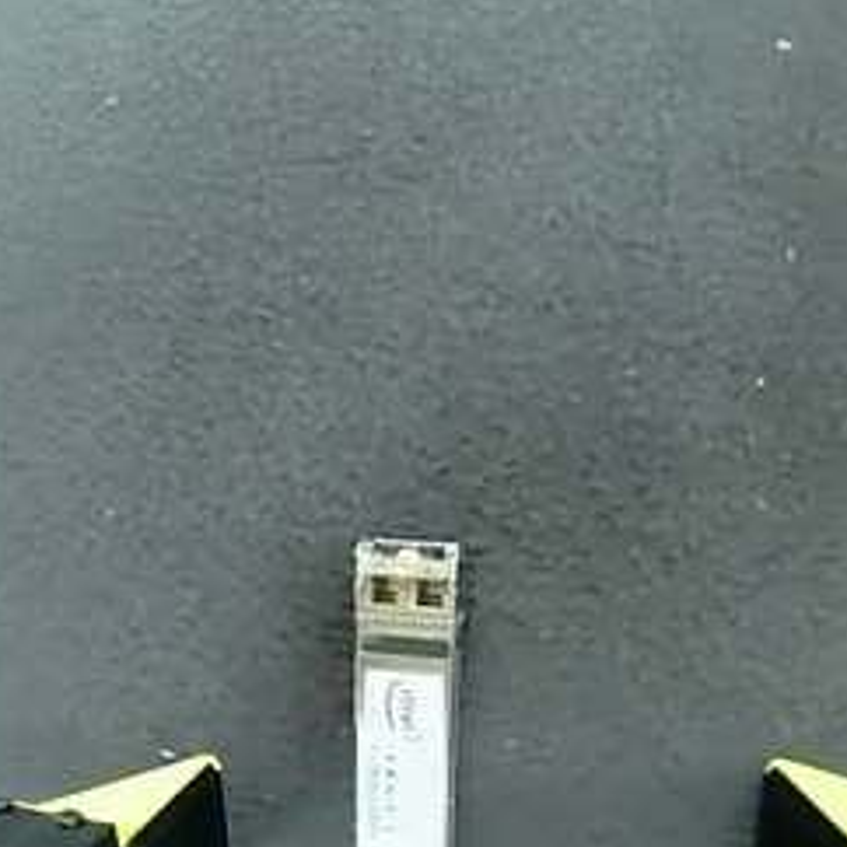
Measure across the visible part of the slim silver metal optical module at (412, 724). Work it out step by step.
True size: about 1.4 cm
Opposite edges: (358, 724), (453, 724)
Apparent size = 453 - 358 = 95 px
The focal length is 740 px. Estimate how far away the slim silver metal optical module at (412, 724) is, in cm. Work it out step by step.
Distance = focal length * true size / apparent size = 740 * 1.4 / 95 = 10.9 cm
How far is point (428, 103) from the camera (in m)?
0.108
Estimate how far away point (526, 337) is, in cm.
10.7
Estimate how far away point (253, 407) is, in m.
0.110
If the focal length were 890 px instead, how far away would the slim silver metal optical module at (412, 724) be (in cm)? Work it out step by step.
Distance = focal length * true size / apparent size = 890 * 1.4 / 95 = 13.1 cm
